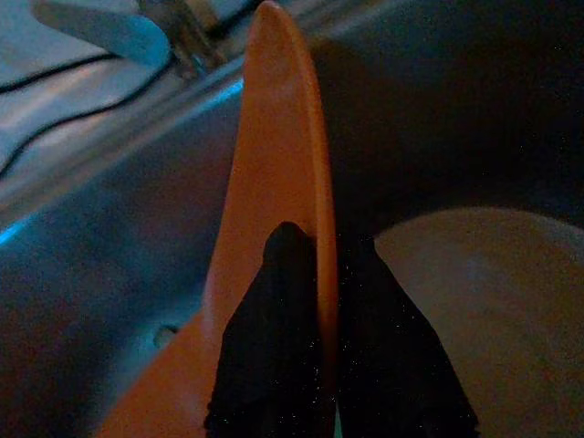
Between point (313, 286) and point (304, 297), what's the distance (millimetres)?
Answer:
4 mm
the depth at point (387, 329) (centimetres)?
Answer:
6.1 cm
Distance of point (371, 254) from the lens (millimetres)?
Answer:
76 mm
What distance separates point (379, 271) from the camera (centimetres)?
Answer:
7.2 cm
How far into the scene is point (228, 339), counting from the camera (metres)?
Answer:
0.065 m
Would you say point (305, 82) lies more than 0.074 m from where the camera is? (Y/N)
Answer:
Y
